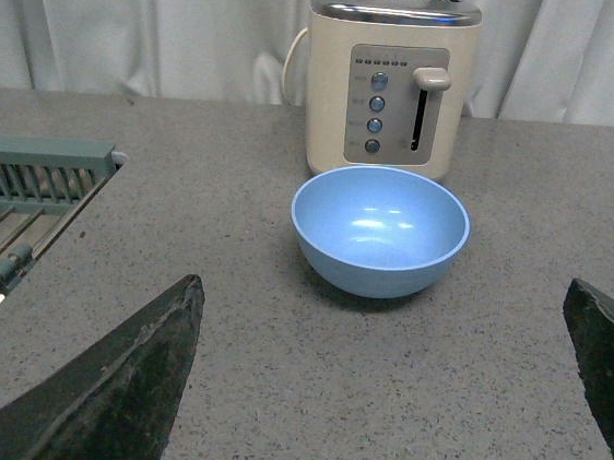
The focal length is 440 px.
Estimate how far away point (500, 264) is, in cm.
39.0
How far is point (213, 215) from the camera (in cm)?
42.5
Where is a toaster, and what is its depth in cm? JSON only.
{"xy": [394, 39], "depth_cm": 37.5}
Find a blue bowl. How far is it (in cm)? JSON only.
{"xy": [381, 231], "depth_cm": 40.4}
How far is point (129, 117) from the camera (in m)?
0.62
